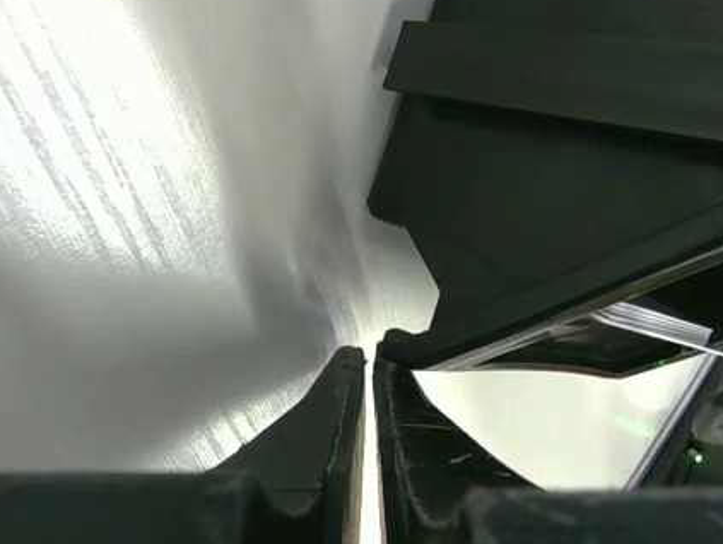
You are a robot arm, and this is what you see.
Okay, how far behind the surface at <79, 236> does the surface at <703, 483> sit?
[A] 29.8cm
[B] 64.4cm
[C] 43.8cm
[A]

